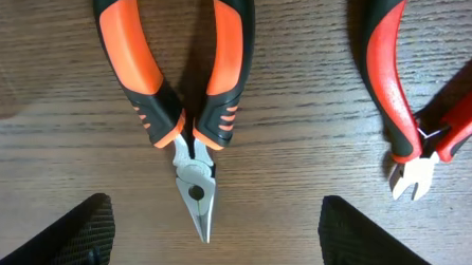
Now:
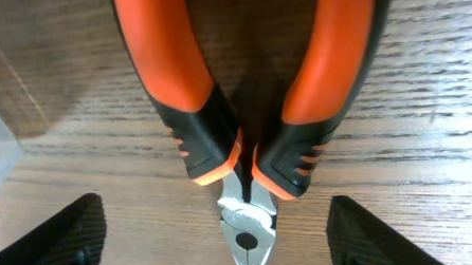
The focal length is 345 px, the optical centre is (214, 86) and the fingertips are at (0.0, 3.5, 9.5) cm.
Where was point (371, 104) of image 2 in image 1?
[252, 87]
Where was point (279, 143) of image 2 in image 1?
[207, 108]
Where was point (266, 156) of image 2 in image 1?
[200, 120]
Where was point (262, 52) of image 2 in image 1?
[186, 52]
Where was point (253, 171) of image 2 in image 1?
[194, 133]
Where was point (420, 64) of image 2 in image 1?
[276, 62]
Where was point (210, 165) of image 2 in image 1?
[164, 131]
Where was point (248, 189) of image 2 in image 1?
[192, 148]
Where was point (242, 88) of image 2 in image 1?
[174, 75]
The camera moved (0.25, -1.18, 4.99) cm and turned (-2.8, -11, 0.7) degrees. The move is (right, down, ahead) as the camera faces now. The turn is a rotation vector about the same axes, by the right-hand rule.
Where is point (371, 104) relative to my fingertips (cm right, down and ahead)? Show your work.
Match in image 1: (252, 87)
Lens distortion: small
With the camera's turn undone = (252, 87) rotated by (2.8, 11, -0.7) degrees = (321, 69)
Shift in x = 321 - 371 = -50 px
Pixels from centre = 321 - 214 = 107 px
Depth = (focal length × move right - pixels from centre × move ahead) / shift = (345 × 0.25 - 107 × 4.99) / (-50) = (86.25 - 533.93) / (-50) = -447.68 / (-50) = 9.0 cm
Right of the camera = (x - centre x) × depth / focal length = (371 - 214) × 9.0 / 345 = 4.1 cm
Down from the camera = (y - centre y) × depth / focal length = (104 - 86) × 9.0 / 345 = 0.5 cm
Offset = (right, down, depth) - fingertips = (4.1, 0.5, 9.0) - (0.0, 3.5, 9.5) = (4.1, -3.0, -0.5) cm
Is that point where the fingertips would close? no
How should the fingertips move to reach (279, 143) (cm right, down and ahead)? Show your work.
Match in image 1: (207, 108)
Lens distortion: small
With the camera's turn undone = (207, 108) rotated by (2.8, 11, -0.7) degrees = (274, 91)
Shift in y = 91 - 143 = -52 px
Pixels from centre = 91 - 86 = 5 px
Depth = (focal length × move down - pixels from centre × move ahead) / shift = (345 × (-1.18) - 5 × 4.99) / (-52) = (-407.1 - 24.95) / (-52) = -432.05 / (-52) = 8.3 cm
Right of the camera = (x - centre x) × depth / focal length = (279 - 214) × 8.3 / 345 = 1.6 cm
Down from the camera = (y - centre y) × depth / focal length = (143 - 86) × 8.3 / 345 = 1.4 cm
Offset = (right, down, depth) - fingertips = (1.6, 1.4, 8.3) - (0.0, 3.5, 9.5) = (1.6, -2.1, -1.2) cm
Is that point where the fingertips would close? no
